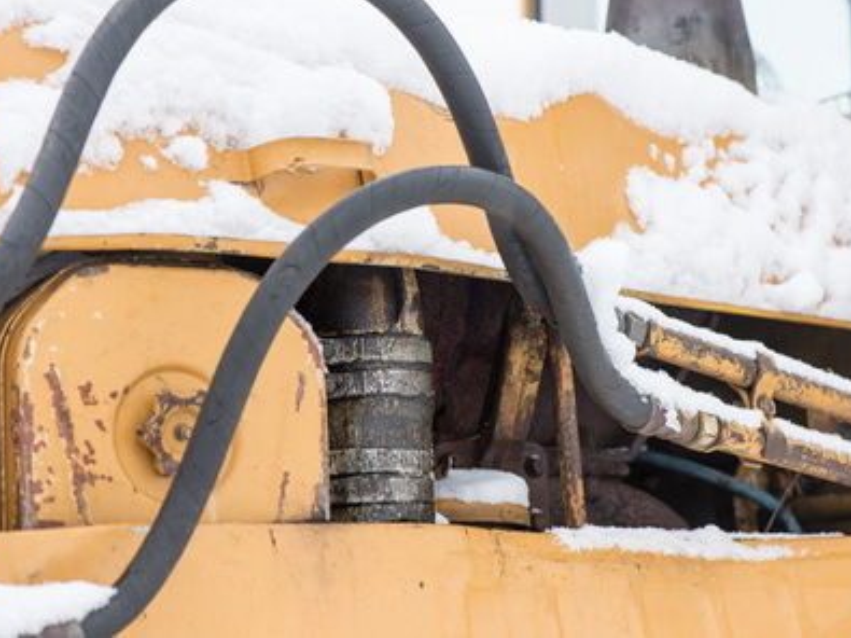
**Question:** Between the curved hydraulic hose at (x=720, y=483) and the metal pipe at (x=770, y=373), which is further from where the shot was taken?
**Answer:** That would be the curved hydraulic hose.

